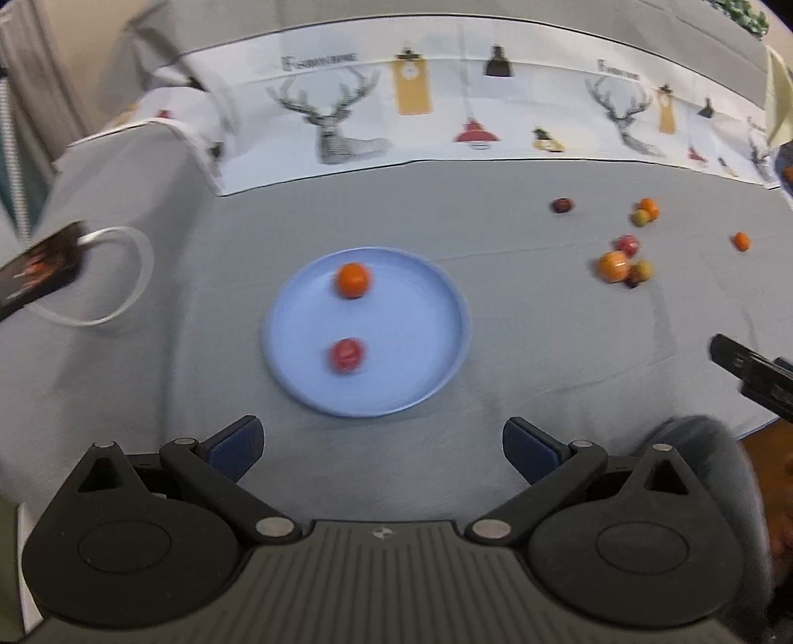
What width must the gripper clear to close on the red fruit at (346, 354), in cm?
3.3 centimetres

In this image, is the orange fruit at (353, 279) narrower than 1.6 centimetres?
no

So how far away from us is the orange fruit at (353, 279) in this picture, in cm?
38.6 centimetres

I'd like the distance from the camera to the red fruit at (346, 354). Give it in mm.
338 millimetres

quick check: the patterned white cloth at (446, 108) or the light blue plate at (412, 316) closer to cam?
the light blue plate

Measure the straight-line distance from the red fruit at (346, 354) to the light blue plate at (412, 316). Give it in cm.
8.5 centimetres

